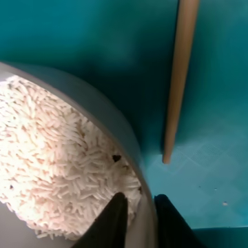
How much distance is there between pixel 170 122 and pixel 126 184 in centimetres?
3.5

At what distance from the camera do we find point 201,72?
0.094 meters

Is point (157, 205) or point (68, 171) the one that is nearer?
point (157, 205)

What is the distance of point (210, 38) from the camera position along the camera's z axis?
0.088 metres

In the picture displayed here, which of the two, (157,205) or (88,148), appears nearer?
(157,205)

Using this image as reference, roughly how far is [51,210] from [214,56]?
108 millimetres

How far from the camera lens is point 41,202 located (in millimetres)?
119

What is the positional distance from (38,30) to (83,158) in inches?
2.40

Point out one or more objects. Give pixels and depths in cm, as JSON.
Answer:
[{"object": "flat teal plastic serving tray", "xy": [244, 158], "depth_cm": 10.6}]

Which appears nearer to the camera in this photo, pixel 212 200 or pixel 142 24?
pixel 142 24

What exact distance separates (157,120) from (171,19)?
44 mm

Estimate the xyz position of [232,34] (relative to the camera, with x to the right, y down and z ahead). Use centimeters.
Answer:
(4.3, -3.6, 8.6)

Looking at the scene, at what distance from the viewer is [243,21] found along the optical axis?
0.083 m

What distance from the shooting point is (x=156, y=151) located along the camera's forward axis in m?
0.114

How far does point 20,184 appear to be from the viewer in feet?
0.394

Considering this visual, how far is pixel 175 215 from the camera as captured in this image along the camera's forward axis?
0.233 ft

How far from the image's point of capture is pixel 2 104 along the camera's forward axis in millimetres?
109

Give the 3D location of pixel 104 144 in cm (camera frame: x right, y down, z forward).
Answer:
(-0.9, 0.9, 10.3)
